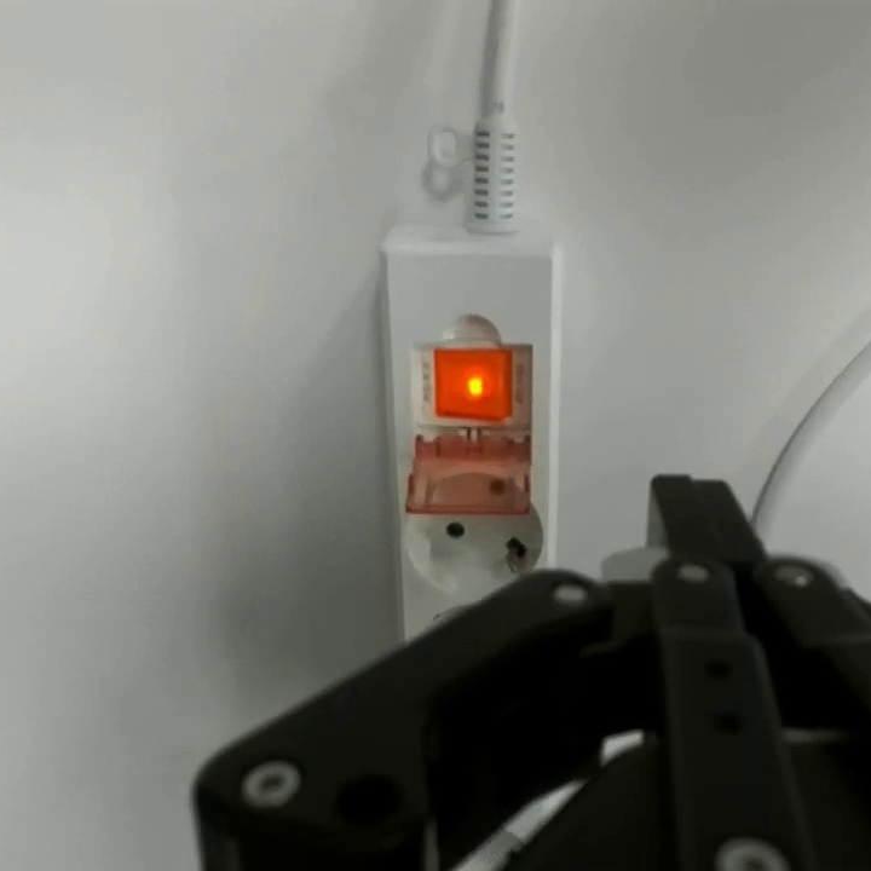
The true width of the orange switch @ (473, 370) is 0.022 meters.
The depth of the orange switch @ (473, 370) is 0.249 meters.
